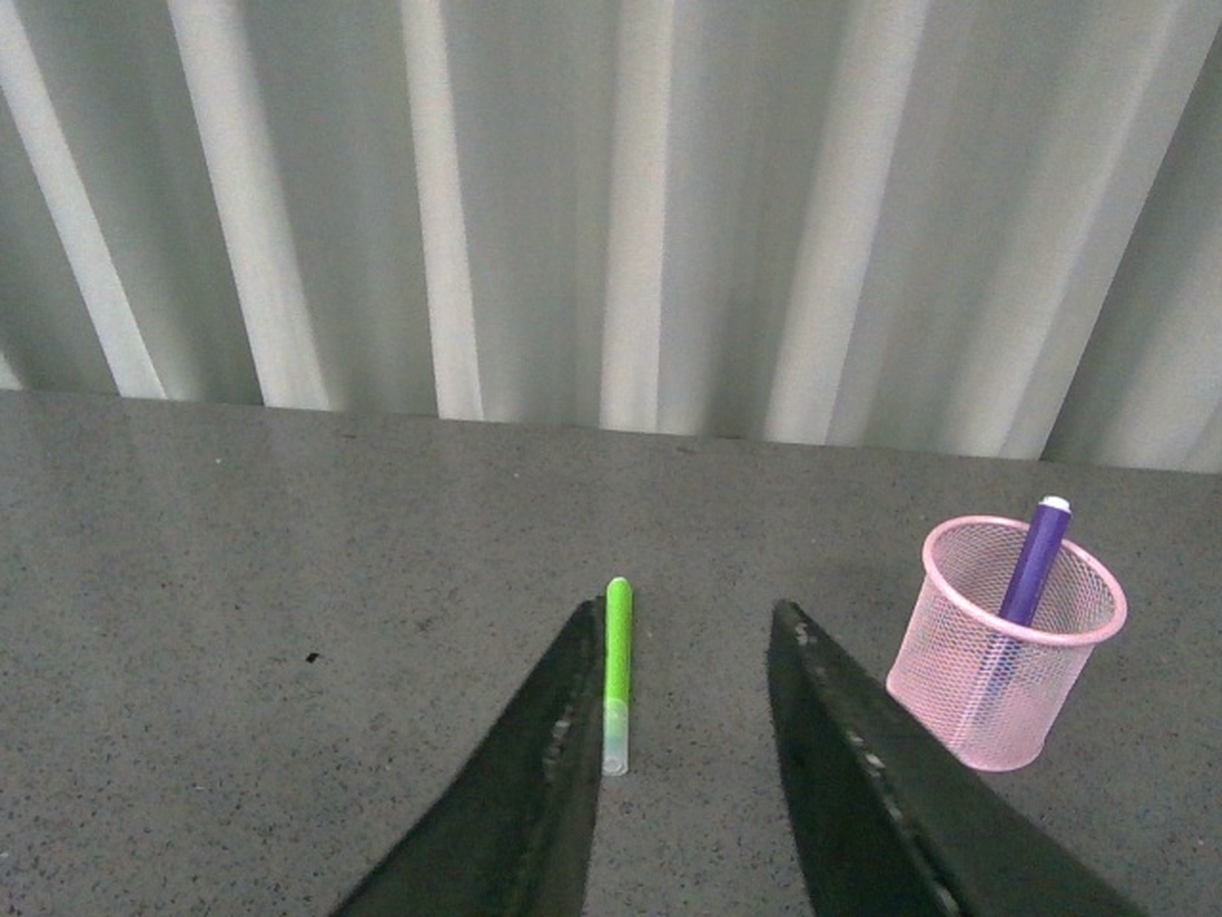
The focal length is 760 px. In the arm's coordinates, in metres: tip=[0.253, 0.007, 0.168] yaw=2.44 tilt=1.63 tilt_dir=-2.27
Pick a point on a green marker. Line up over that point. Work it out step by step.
Green marker: pixel (617, 610)
Spot straight below the gripper: below the picture
Offset right in the picture ~ 0.002 m
Offset up in the picture ~ 0.291 m
Picture right, in the arm's axes = (cos(yaw), sin(yaw)) = (cos(2.44), sin(2.44)) = (-0.764, 0.645)
Picture up, in the arm's axes = (-sin(yaw), cos(yaw)) = (-0.645, -0.764)
Move = offset right * picture right + offset up * picture up = 0.002 * (-0.764, 0.645) + 0.291 * (-0.645, -0.764) = (-0.189, -0.221) m
Goal = tip + move = (0.253, 0.007) + (-0.189, -0.221) = (0.064, -0.214) m
Length of the move = sqrt((-0.189)**2 + (-0.221)**2) = 0.291 m
Already lined up (within 0.02 m)? 0.291 >= 0.02, so no
